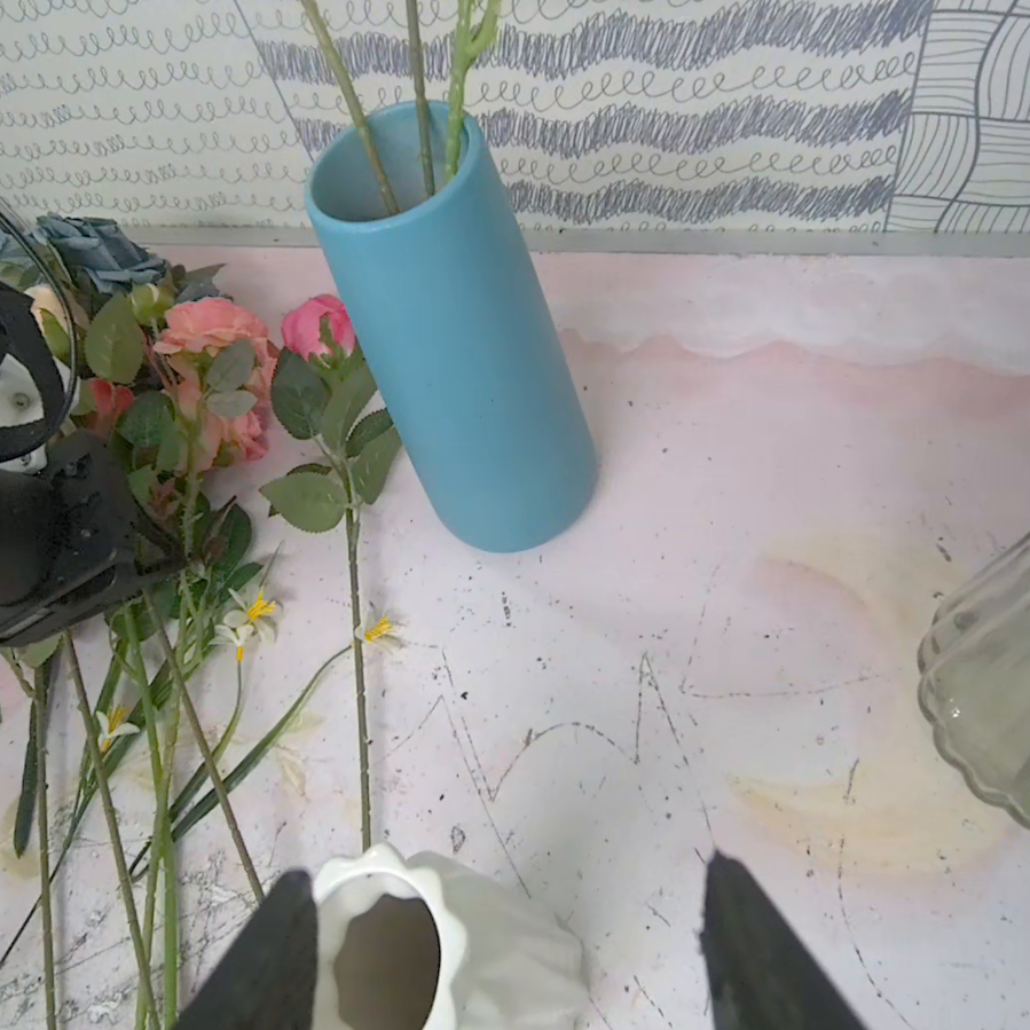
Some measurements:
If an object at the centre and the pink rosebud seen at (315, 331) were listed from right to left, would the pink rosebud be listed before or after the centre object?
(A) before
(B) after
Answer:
B
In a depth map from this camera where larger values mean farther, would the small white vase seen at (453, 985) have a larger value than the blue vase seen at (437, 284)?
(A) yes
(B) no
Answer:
B
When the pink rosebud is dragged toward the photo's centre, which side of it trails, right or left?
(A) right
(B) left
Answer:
B
